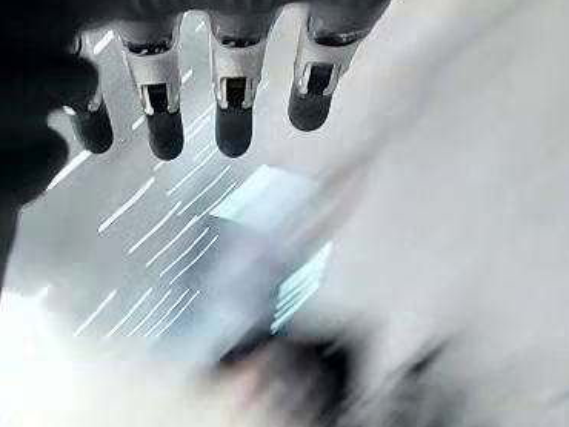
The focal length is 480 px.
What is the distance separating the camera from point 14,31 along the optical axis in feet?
0.150

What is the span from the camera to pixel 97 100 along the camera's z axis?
6.21 inches

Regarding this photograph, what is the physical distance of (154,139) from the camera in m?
0.203

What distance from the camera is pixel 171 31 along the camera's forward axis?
135mm

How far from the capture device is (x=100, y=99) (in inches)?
6.65

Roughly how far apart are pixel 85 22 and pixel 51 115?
0.012 metres

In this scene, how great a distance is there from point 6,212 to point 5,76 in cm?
1.8

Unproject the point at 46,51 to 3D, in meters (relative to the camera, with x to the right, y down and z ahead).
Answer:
(-0.026, -0.018, 0.050)

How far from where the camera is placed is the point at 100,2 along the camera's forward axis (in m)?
0.054

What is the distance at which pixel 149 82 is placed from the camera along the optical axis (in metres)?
0.154

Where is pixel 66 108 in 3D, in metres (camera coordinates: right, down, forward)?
(-0.027, -0.013, 0.057)

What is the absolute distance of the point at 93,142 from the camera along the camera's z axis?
20.3cm

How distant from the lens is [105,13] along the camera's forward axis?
0.186 feet

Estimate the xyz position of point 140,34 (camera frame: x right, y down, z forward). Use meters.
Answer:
(-0.038, -0.047, 0.123)
